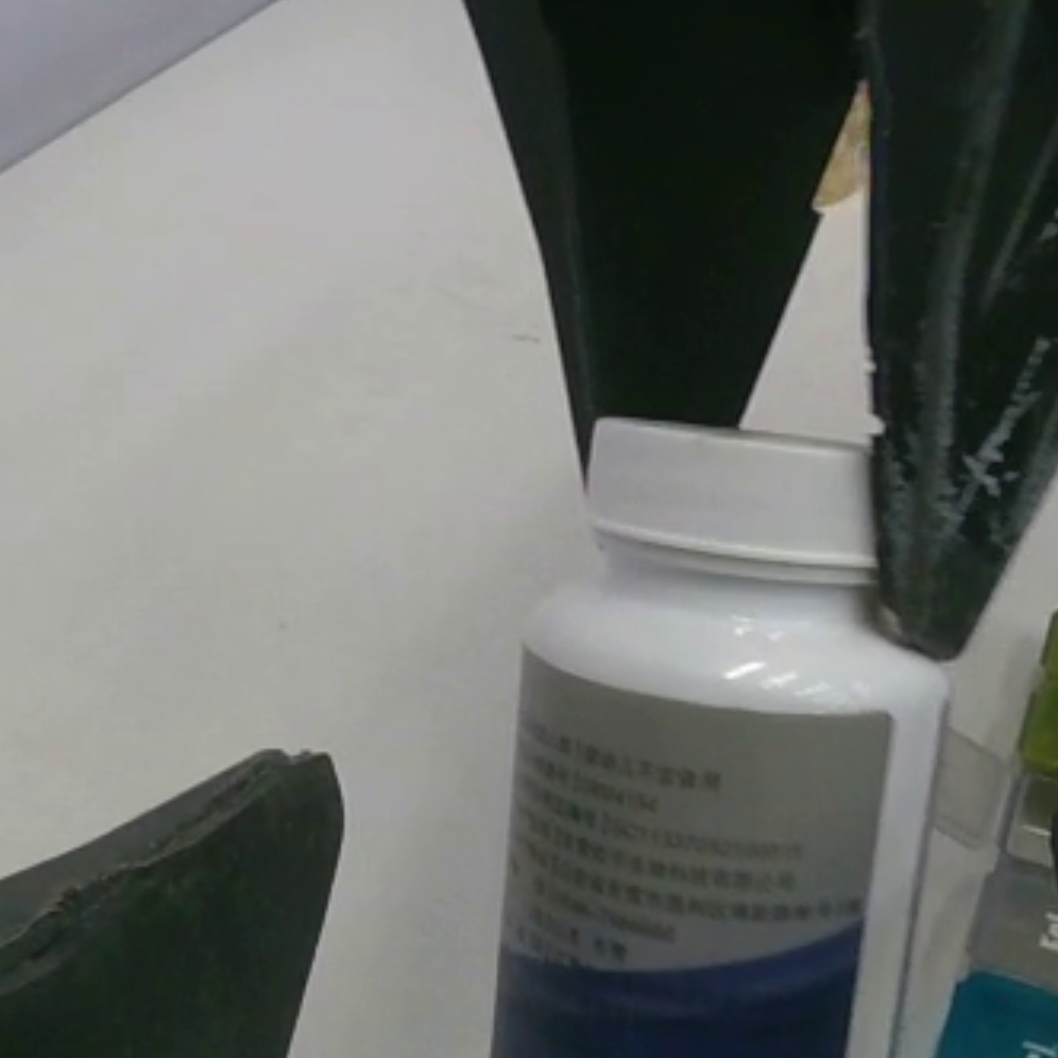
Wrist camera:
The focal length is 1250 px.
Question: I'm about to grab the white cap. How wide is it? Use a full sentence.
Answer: The real-world width of the white cap is close to 1.3 centimetres.

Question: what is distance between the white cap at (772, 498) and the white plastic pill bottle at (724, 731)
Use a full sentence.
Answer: Going straight from the white cap at (772, 498) to the white plastic pill bottle at (724, 731) covers 2.4 centimetres.

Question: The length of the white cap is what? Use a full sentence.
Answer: The longest visible dimension of the white cap is 3.1 centimetres.

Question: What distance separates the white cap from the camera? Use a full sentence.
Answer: The white cap appears at a camera distance of 12.8 centimetres.

